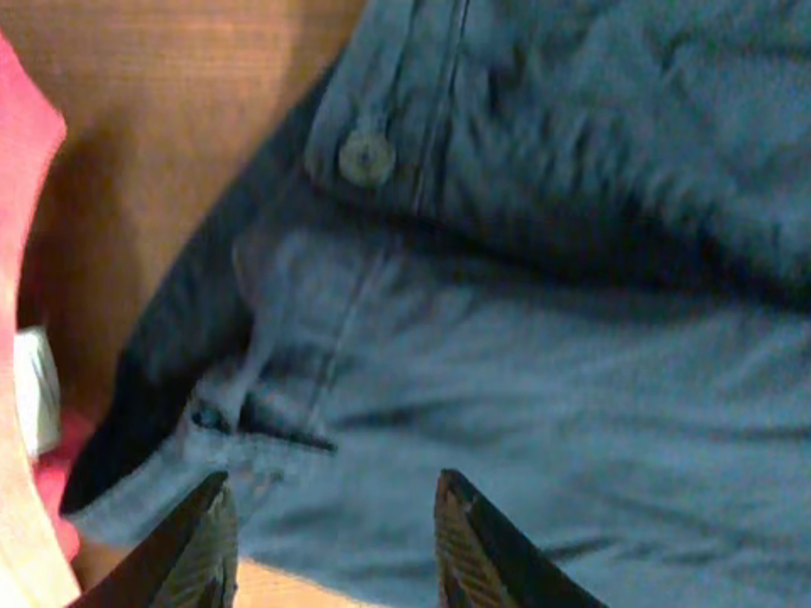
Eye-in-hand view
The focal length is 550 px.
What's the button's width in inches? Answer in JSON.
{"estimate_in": 0.7}
